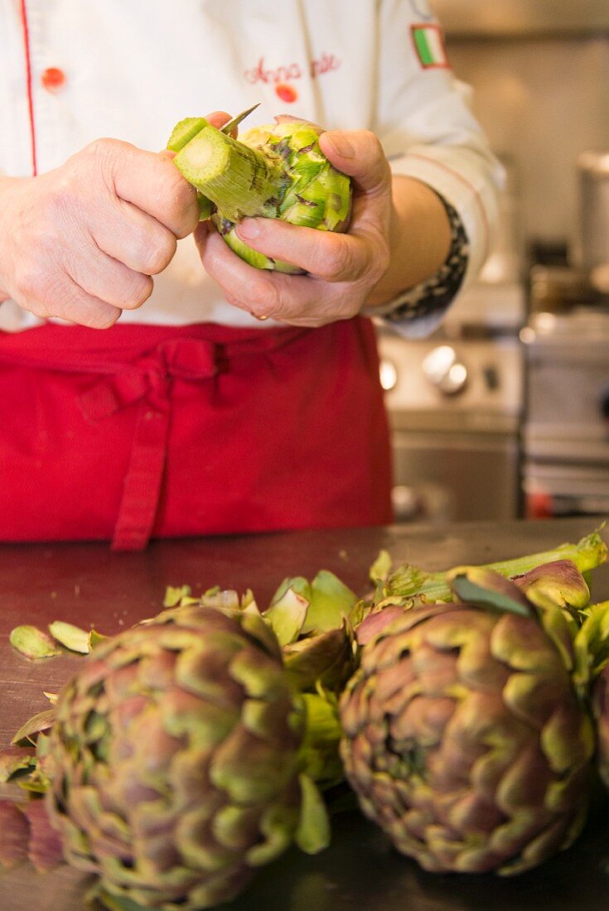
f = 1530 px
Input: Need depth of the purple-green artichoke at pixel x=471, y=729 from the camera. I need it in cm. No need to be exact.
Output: Approximately 62 centimeters.
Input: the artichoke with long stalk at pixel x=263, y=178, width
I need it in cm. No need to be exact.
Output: Approximately 8 centimeters.
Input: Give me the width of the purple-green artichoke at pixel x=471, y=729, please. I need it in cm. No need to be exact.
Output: Approximately 10 centimeters.
